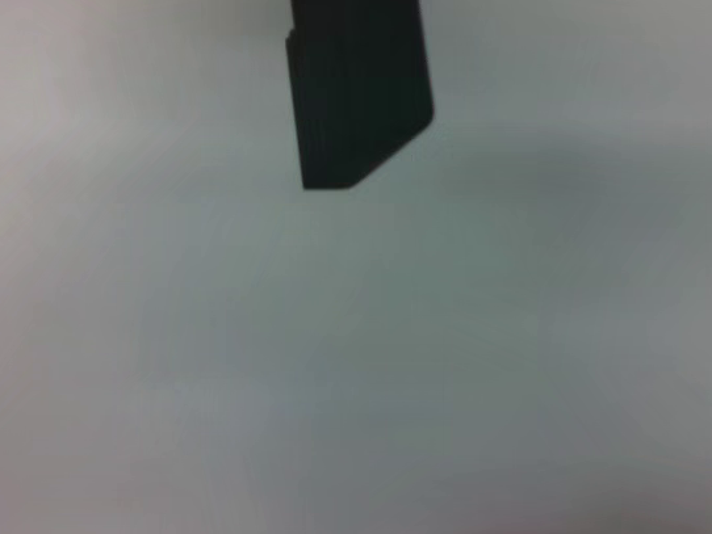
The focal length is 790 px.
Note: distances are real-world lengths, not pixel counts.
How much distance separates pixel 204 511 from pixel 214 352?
0.04 m

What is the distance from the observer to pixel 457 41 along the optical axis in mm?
276

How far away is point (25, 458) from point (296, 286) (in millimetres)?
82

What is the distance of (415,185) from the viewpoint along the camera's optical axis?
0.25 meters

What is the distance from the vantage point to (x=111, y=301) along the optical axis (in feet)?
0.73

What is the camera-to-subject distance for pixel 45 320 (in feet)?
0.72

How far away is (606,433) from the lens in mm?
216

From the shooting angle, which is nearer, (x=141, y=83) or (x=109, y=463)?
(x=109, y=463)

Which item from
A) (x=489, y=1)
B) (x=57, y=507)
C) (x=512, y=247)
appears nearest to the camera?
(x=57, y=507)

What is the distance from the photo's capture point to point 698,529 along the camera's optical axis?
0.21 meters

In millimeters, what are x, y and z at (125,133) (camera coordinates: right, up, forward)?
(-70, 41, 247)

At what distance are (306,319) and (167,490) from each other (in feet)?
0.19

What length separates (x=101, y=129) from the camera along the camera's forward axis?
0.811 feet

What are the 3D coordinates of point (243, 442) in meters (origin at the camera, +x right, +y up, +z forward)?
(-0.029, -0.046, 0.208)

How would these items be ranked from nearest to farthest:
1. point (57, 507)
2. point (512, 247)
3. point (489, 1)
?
point (57, 507) → point (512, 247) → point (489, 1)

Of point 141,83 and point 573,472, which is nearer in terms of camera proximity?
point 573,472

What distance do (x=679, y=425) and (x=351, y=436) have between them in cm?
9.1

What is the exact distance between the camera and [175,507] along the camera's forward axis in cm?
20.0

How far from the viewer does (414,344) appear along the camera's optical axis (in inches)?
8.80

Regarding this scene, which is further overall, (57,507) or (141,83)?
(141,83)

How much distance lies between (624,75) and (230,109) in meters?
0.14

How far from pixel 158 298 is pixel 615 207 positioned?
5.59 inches

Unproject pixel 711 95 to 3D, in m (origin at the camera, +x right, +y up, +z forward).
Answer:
(0.123, 0.060, 0.275)
